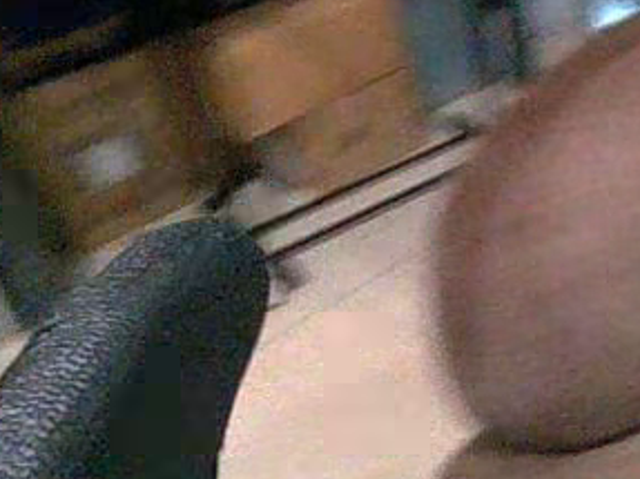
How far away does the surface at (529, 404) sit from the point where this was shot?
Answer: The surface at (529, 404) sits about 721 millimetres away.
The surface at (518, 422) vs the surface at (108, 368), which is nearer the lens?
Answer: Pretty sure it's the surface at (108, 368).
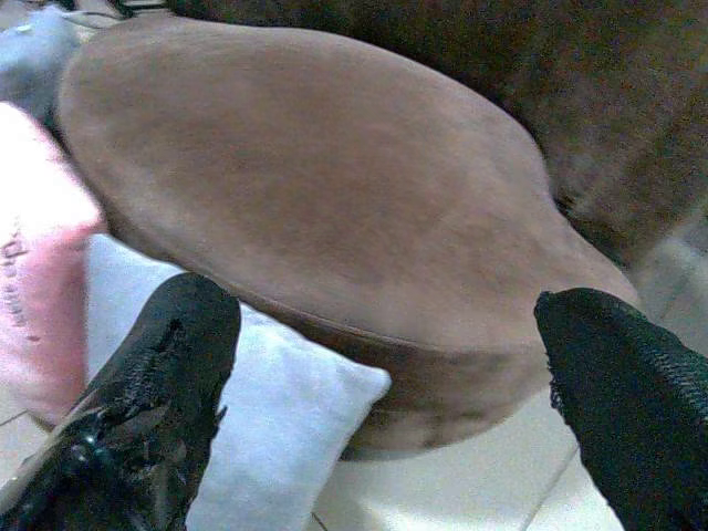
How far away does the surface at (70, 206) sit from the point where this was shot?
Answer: The surface at (70, 206) sits about 398 millimetres away.
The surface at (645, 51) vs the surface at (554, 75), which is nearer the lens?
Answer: Pretty sure it's the surface at (645, 51).
